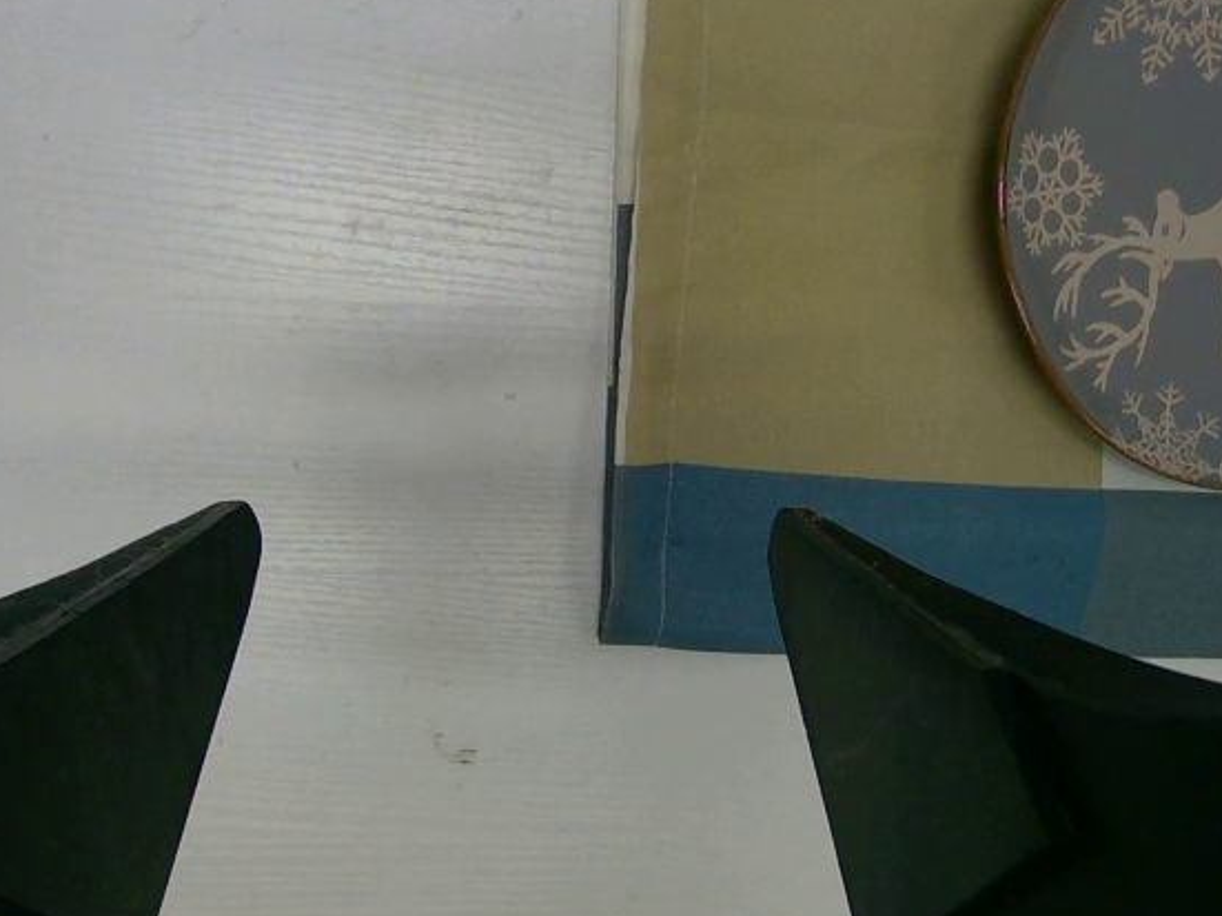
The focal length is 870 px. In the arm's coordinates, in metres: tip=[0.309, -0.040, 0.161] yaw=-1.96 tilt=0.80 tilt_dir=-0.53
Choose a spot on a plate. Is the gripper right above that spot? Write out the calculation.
Plate: at (1134, 143)
Going straight down, the gripper lands at: (470, 433)
Error right in the image ≈ 0.226 m
Error up in the image ≈ 0.100 m
Image right, in the arm's axes = (cos(yaw), sin(yaw)) = (cos(-1.96), sin(-1.96)) = (-0.379, -0.925)
Image up, in the arm's axes = (-sin(yaw), cos(yaw)) = (0.925, -0.379)
Move = error right × image right + error up × image up = 0.226 × (-0.379, -0.925) + 0.100 × (0.925, -0.379) = (0.007, -0.247) m
Goal = tip + move = (0.309, -0.040) + (0.007, -0.247) = (0.316, -0.287) m
Distance to move = √(0.007² + (-0.247)²) = 0.247 m
Lined up (within 0.02 m)? 0.247 ≥ 0.02, so no
